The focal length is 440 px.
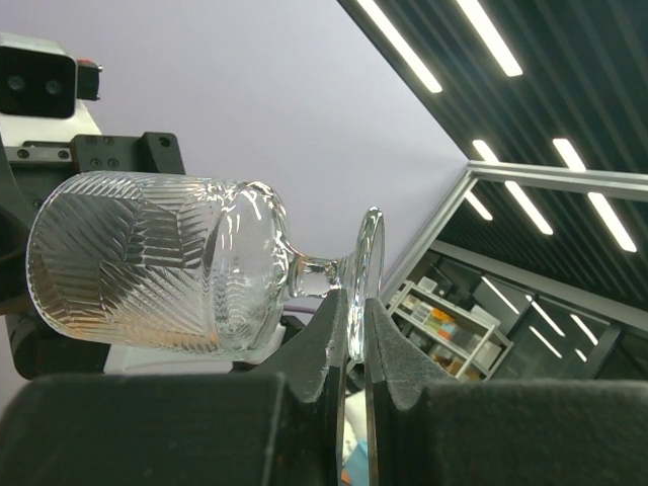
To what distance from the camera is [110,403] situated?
34 millimetres

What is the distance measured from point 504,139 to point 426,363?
3.132 meters

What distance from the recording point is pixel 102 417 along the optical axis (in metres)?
0.033

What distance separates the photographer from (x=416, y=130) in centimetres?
90.7

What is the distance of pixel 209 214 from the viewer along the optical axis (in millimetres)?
148

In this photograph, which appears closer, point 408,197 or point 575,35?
point 408,197

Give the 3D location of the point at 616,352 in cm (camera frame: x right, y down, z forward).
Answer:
(269.0, 101.1, 379.1)

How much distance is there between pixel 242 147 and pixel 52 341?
1.772ft

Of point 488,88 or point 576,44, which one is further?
point 488,88

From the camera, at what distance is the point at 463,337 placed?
15.287ft

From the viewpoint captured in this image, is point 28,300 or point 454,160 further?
point 454,160

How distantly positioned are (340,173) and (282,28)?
0.906ft

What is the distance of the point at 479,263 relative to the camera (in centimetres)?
514.3

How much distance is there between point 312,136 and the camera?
0.829 metres

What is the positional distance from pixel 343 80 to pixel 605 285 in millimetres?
3939

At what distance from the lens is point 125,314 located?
0.152m

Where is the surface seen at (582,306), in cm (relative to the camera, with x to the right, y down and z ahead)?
(252.9, 61.7, 406.5)
